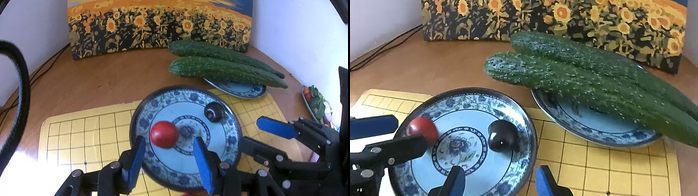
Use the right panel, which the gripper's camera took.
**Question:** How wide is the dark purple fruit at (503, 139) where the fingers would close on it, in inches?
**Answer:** Approx. 1 in

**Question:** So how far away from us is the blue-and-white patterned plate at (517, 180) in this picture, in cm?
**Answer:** Approx. 15 cm

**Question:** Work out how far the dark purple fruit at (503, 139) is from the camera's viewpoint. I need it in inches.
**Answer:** Approx. 6 in

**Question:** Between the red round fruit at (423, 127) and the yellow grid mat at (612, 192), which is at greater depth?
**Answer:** The red round fruit

